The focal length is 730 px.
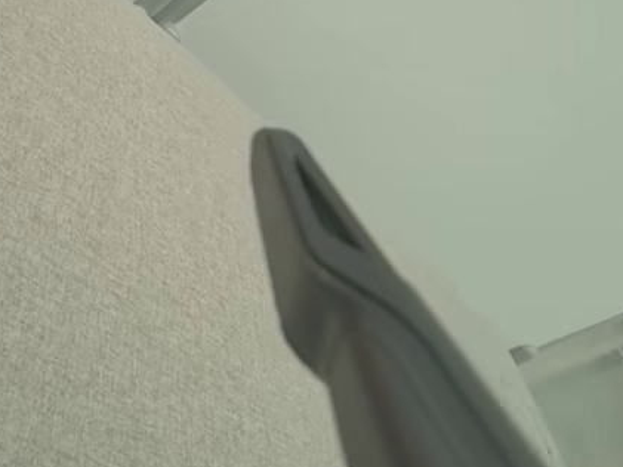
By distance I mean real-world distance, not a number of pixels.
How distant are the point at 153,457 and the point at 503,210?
93.6 cm

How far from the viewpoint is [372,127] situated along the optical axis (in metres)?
0.98

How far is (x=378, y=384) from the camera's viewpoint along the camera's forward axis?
7.7cm

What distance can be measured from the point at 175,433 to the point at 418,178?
2.690ft

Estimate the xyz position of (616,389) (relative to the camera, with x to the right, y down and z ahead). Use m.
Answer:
(1.138, 0.585, 3.428)

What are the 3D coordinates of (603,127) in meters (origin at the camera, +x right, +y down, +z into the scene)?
(0.352, -0.139, 1.041)

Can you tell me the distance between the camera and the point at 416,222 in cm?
112.7

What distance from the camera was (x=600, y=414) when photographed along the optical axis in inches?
121.22

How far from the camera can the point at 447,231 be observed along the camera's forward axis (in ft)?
3.78

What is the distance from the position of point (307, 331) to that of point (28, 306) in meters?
0.18

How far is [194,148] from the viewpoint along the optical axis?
0.40m

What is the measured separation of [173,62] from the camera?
44.4cm

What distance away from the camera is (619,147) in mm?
1074

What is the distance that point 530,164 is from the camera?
1076 millimetres

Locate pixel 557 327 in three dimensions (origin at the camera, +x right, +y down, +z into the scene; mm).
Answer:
(375, 141, 1367)
